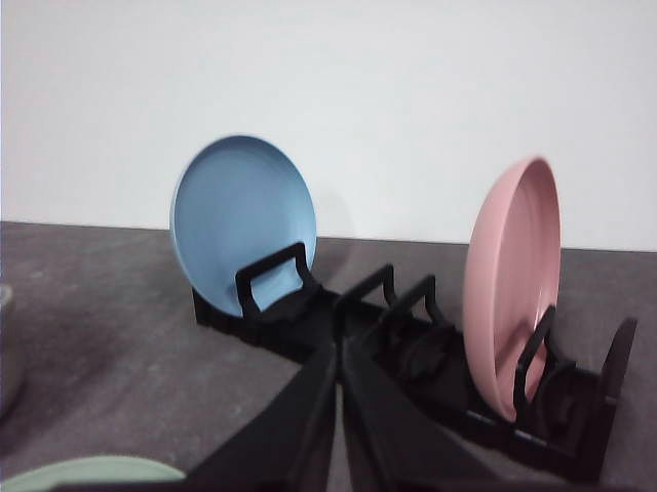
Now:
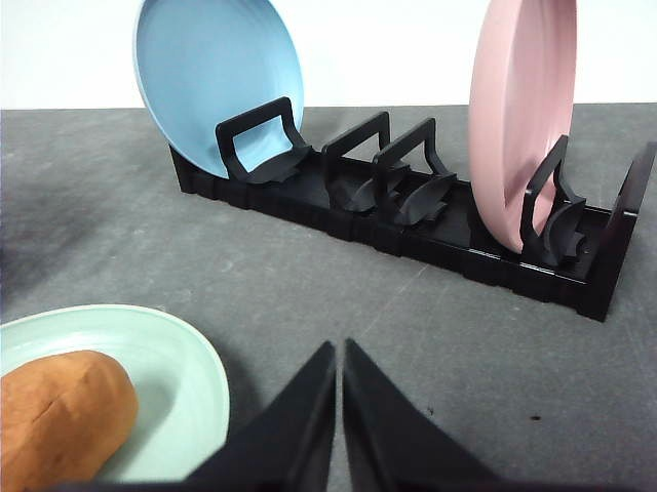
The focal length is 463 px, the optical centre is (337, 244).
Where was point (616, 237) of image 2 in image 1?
[600, 418]
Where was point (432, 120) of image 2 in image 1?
[432, 278]
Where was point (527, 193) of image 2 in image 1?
[518, 368]
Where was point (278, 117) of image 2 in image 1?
[292, 258]
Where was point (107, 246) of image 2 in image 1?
[123, 382]
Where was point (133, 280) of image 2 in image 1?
[146, 422]
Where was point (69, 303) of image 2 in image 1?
[84, 445]
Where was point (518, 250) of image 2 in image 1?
[512, 420]
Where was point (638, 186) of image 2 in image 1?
[619, 365]
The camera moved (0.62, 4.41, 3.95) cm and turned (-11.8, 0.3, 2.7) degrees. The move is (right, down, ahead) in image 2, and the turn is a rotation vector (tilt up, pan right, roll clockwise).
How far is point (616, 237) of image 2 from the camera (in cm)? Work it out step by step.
In image 1: (600, 418)
Lens distortion: small
Corrected for the turn = (600, 418) rotated by (11.8, -0.3, -2.7) degrees = (589, 304)
Shift in y = 304 - 237 = 67 px
Pixels from centre = 304 - 244 = 60 px
Depth = (focal length × move down - pixels from centre × move ahead) / shift = (463 × 4.41 - 60 × 3.95) / 67 = (2041.83 - 237) / 67 = 1804.83 / 67 = 26.9 cm
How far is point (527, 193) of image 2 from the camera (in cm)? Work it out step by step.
In image 1: (518, 368)
Lens distortion: small
Corrected for the turn = (518, 368) rotated by (11.8, -0.3, -2.7) degrees = (513, 261)
Shift in y = 261 - 193 = 68 px
Pixels from centre = 261 - 244 = 17 px
Depth = (focal length × move down - pixels from centre × move ahead) / shift = (463 × 4.41 - 17 × 3.95) / 68 = (2041.83 - 67.15) / 68 = 1974.68 / 68 = 29.0 cm
